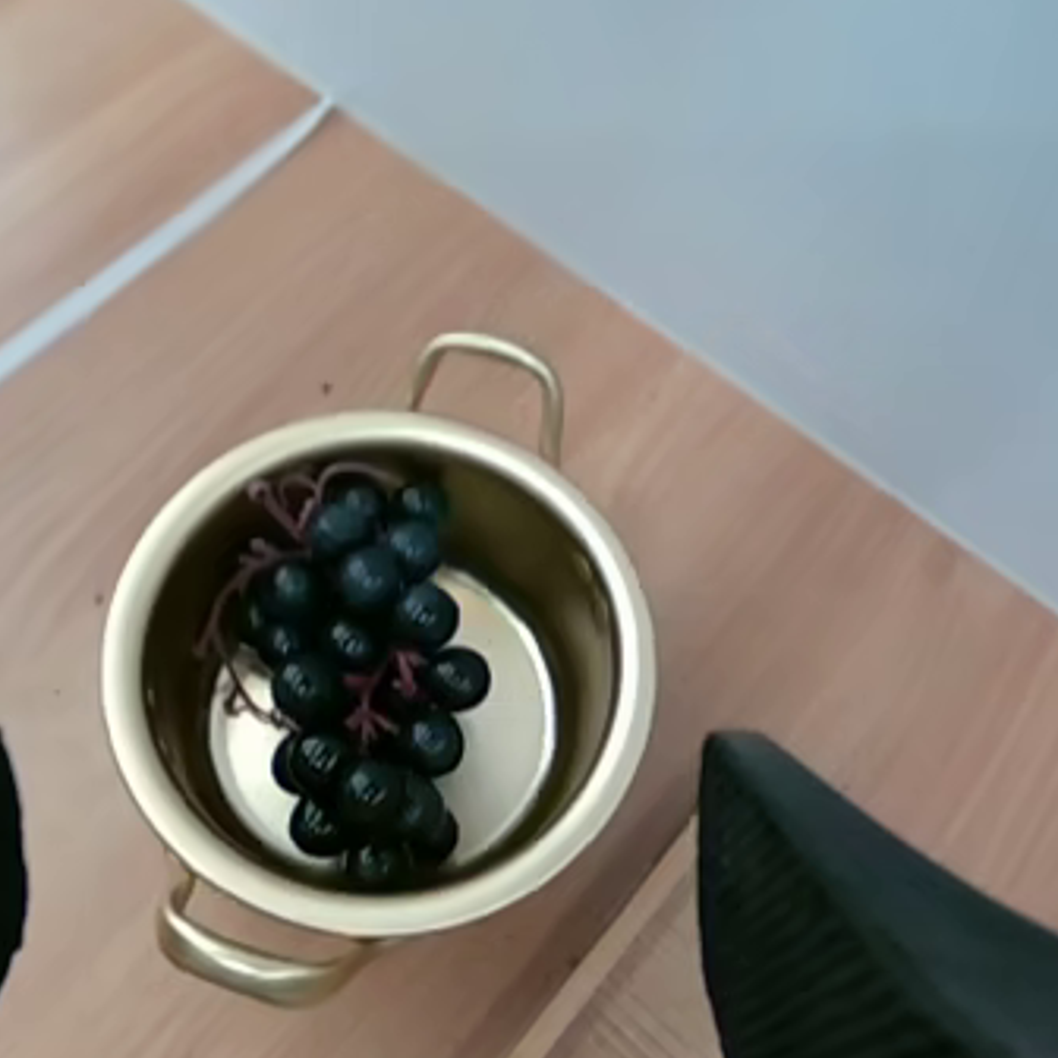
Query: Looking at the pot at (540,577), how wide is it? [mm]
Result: 164
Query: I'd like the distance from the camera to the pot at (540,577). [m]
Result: 0.427
